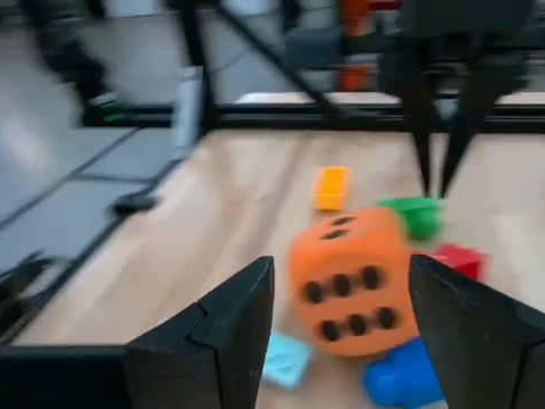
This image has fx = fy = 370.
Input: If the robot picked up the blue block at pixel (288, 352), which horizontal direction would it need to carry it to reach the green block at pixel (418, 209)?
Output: Right.
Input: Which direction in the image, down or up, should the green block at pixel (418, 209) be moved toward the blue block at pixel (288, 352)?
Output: Down.
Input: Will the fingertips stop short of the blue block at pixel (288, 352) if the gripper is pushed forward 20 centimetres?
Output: No.
